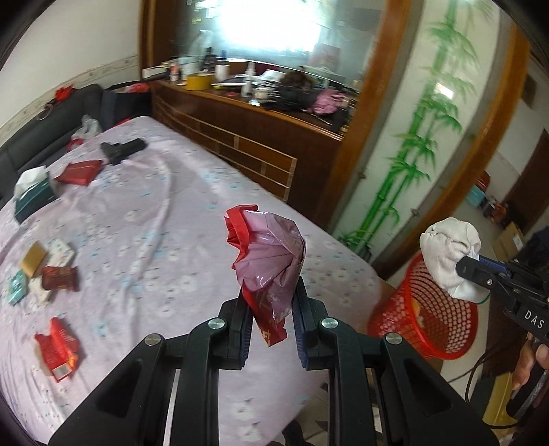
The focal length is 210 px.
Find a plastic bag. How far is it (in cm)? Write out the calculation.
Pixel: (267, 265)
Edges: (237, 279), (301, 266)
Size in the image = sqrt((301 - 237)^2 + (279 - 266)^2) = 65 px
Actual size ≈ 3.2 cm
Distance from the camera = focal length * actual size / size in the image = 210 * 3.2 / 65 = 10.3 cm
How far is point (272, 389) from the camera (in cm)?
18.9
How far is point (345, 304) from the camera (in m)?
0.271
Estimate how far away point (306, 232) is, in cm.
34.6
